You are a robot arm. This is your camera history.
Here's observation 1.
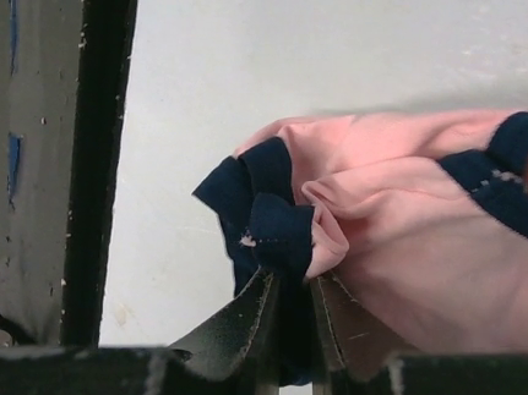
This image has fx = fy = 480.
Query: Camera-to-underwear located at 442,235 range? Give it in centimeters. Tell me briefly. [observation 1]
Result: About 11 centimeters from the camera.
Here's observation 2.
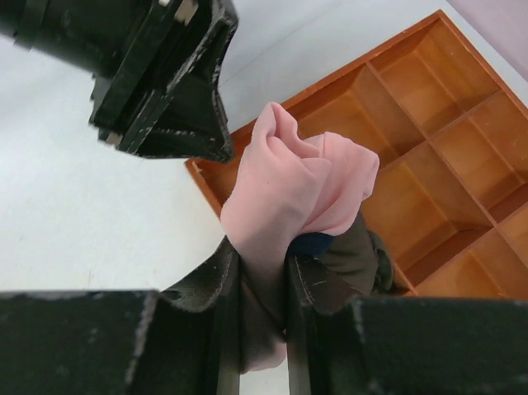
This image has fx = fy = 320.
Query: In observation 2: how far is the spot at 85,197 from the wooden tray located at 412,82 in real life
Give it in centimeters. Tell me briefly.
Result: Just about 33 centimeters.
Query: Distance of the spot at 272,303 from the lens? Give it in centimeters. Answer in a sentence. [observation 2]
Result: That's 11 centimeters.
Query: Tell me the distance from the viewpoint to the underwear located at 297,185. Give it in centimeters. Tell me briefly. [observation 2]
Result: Maybe 11 centimeters.
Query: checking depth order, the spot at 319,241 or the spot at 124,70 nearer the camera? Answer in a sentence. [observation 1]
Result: That would be the spot at 319,241.
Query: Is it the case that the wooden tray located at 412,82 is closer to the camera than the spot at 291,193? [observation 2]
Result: no
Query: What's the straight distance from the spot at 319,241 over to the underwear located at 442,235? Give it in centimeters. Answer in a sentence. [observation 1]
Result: It's about 3 centimeters.
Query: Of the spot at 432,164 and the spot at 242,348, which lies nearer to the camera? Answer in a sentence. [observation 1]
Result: The spot at 242,348 is nearer.
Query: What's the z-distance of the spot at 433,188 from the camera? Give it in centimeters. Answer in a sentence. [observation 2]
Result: I'd estimate 29 centimeters.
